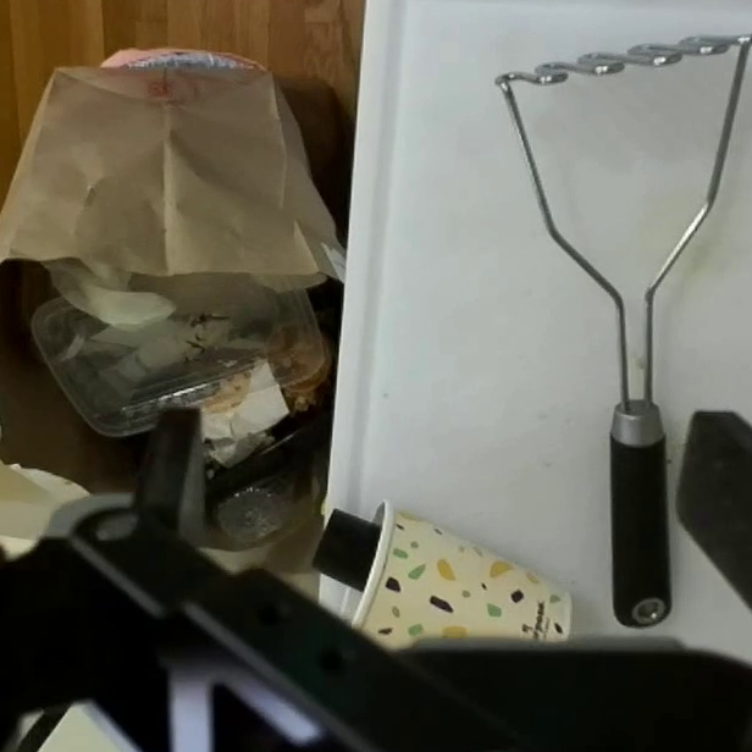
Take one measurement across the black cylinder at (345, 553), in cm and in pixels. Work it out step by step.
True size: about 3.7 cm
Opposite edges: (336, 581), (358, 517)
Size in pixels = sqrt((358 - 336)^2 + (581 - 517)^2) = 68 px
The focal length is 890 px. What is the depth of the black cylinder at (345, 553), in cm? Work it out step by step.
Distance from the camera = focal length * true size / size in pixels = 890 * 3.7 / 68 = 48.4 cm
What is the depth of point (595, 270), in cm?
45.9
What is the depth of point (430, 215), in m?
0.474
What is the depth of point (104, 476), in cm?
76.9
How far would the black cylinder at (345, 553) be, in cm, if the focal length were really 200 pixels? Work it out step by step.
Distance from the camera = focal length * true size / size in pixels = 200 * 3.7 / 68 = 10.9 cm
